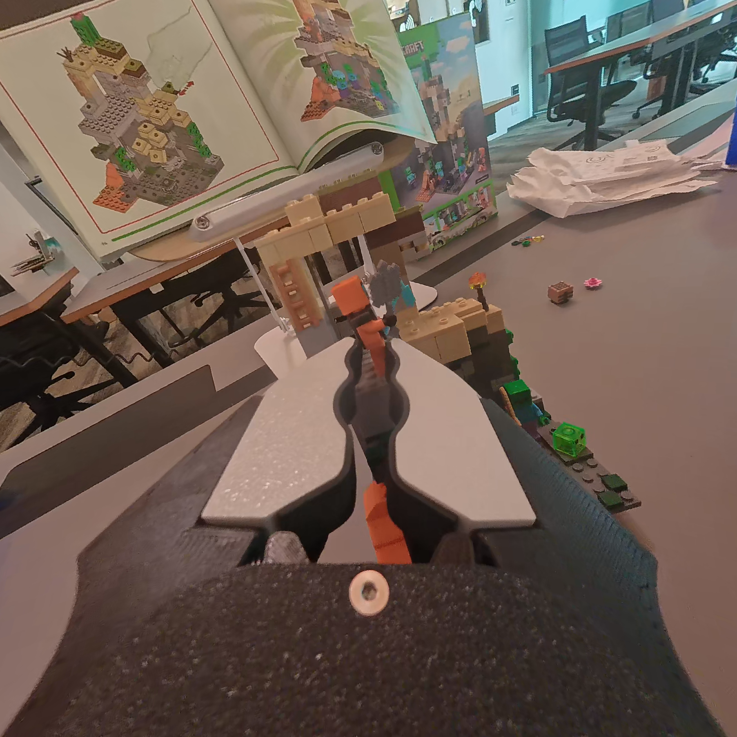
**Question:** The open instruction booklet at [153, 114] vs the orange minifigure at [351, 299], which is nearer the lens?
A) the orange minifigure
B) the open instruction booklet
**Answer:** A) the orange minifigure

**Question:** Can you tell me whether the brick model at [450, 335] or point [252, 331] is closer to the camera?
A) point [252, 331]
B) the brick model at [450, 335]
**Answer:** B) the brick model at [450, 335]

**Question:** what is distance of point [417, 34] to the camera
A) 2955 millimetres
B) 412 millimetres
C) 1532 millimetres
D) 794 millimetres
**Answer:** B) 412 millimetres

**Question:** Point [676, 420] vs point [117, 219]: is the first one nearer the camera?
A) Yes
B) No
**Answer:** A) Yes

